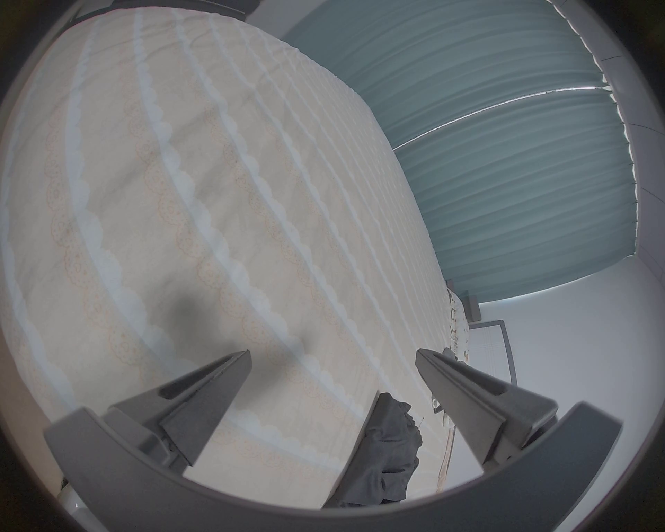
- Give me the range from the camera to pixel <279, 405>. (Unit: m)
- About 0.128 meters from the camera.
- Tell me the distance between pixel <444, 389> and pixel <463, 196>. (Unit: m)
- I get 1.628 meters.
- What distance is pixel <188, 395> from the camera at in m?
- Somewhere near 0.042 meters.
- Which is at less depth: pixel <457, 293> or pixel <463, 196>?
- Pixel <463, 196> is nearer the lens.
- Which would the camera see as farther away: pixel <448, 228> or pixel <444, 389>?
- That's pixel <448, 228>.
